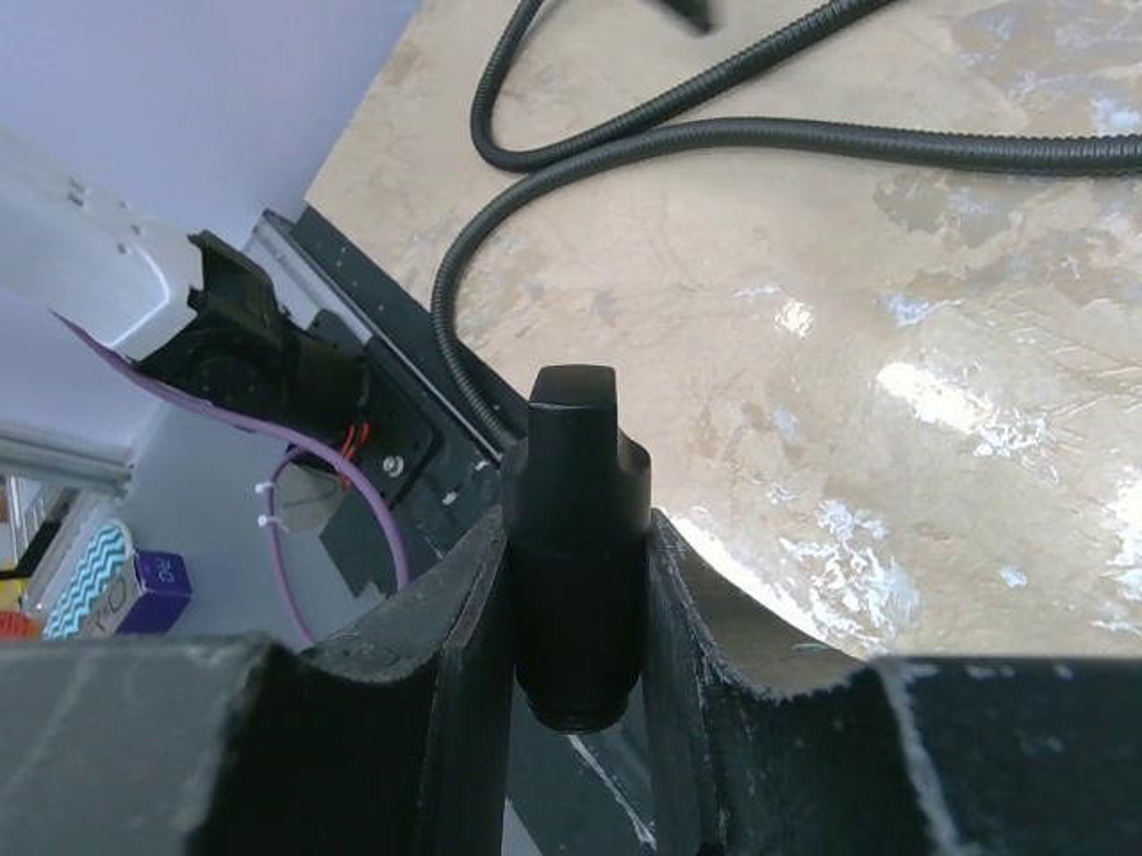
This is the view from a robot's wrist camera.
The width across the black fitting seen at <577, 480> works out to 0.02 meters.
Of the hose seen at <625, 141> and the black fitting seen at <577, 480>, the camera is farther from the hose.
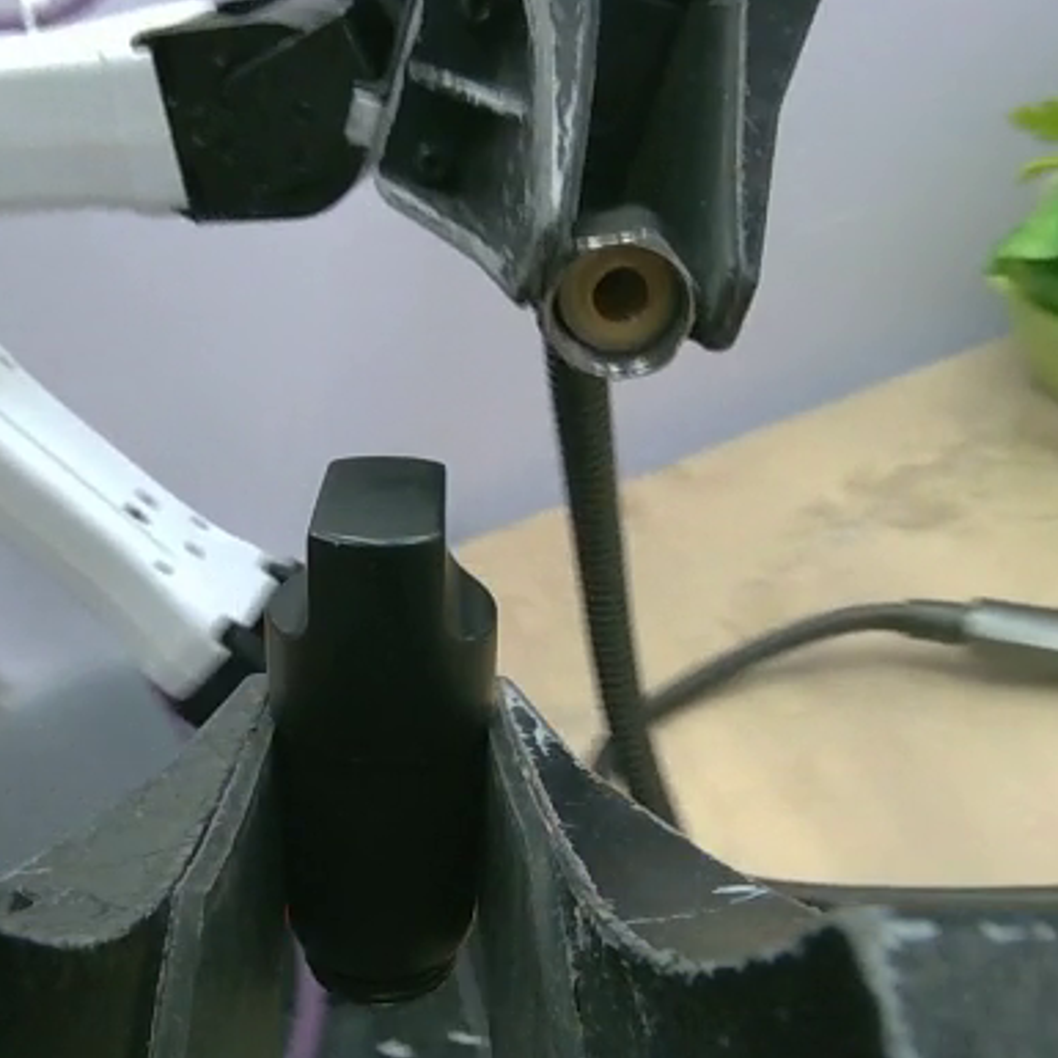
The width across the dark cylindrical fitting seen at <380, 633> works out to 0.02 meters.
